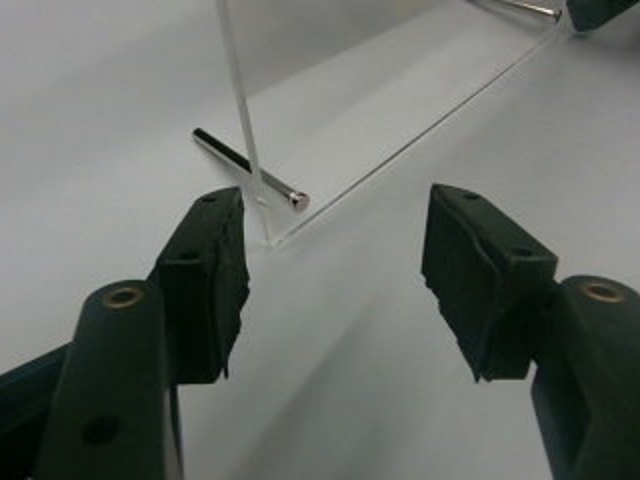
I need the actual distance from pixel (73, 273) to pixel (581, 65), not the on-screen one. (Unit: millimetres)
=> 302 millimetres.
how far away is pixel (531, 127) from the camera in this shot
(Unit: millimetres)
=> 231 millimetres.
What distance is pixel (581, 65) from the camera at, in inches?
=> 10.7 inches.
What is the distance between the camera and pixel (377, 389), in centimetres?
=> 14.5 centimetres.
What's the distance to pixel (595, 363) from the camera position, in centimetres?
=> 6.1 centimetres.
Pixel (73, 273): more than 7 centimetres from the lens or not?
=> Yes.
